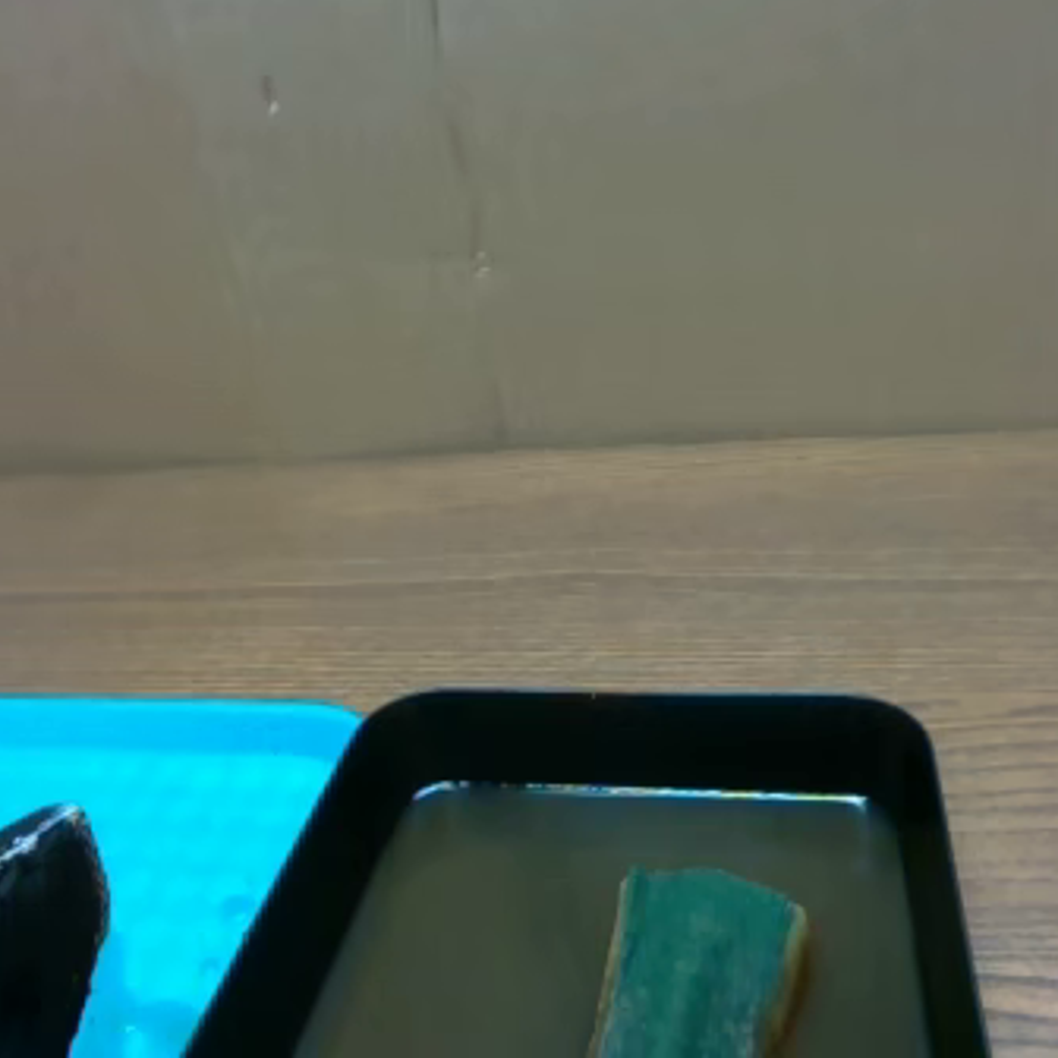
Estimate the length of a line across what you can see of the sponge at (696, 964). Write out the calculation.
True span: about 4.9 cm
Opposite edges: (612, 961), (801, 968)
Span in pixels = sqrt((801 - 612)^2 + (968 - 961)^2) = 189 px
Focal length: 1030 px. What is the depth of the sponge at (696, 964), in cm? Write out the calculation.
Depth = focal length * true span / span in pixels = 1030 * 4.9 / 189 = 26.7 cm
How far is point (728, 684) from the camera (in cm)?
41.0
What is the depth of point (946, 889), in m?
0.274
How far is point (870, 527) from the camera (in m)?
0.513
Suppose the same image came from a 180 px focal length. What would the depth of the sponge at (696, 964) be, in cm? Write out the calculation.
Depth = focal length * true span / span in pixels = 180 * 4.9 / 189 = 4.7 cm
